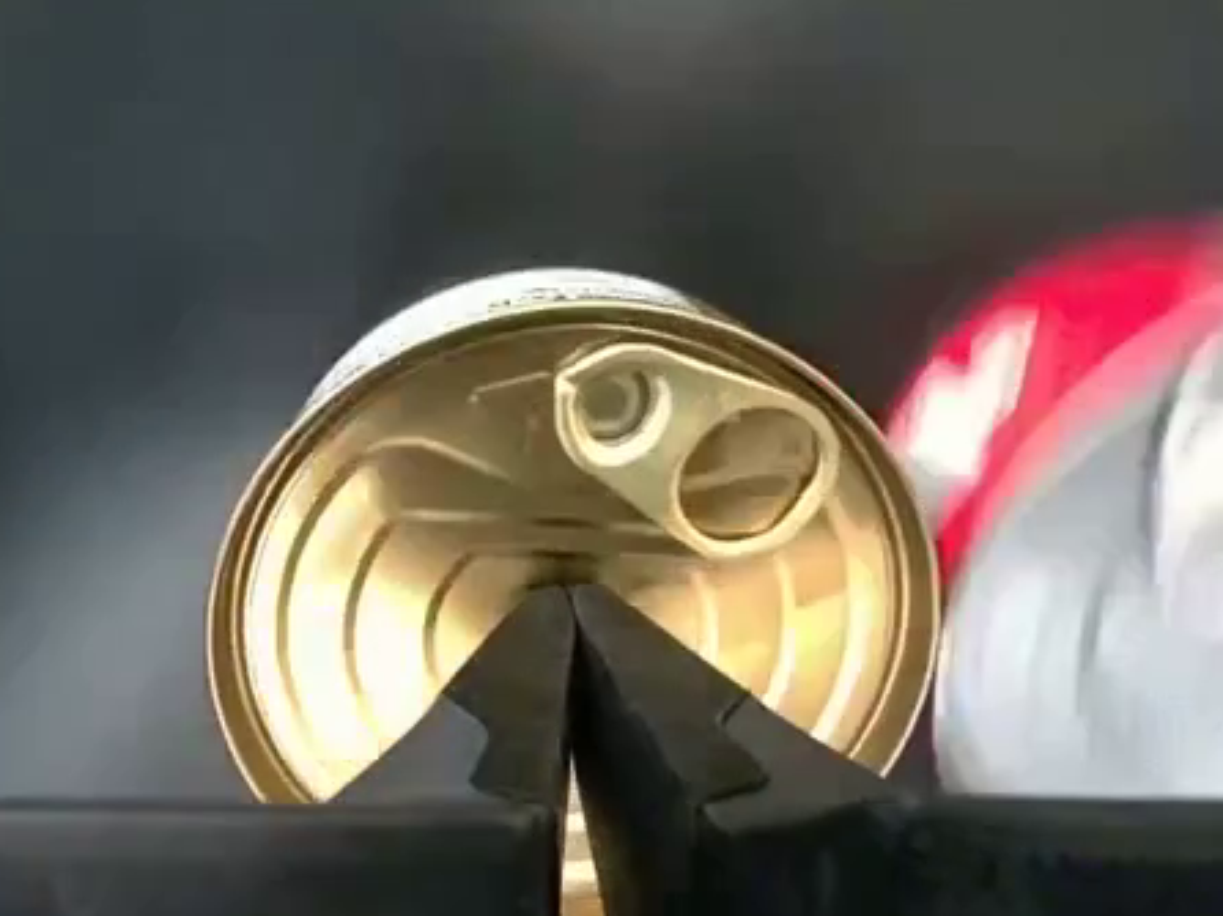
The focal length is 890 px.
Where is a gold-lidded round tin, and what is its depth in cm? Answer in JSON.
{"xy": [558, 431], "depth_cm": 9.8}
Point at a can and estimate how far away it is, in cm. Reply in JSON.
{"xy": [1205, 377], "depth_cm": 11.0}
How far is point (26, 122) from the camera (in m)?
0.104
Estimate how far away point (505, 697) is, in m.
0.073
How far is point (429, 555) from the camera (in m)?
0.104
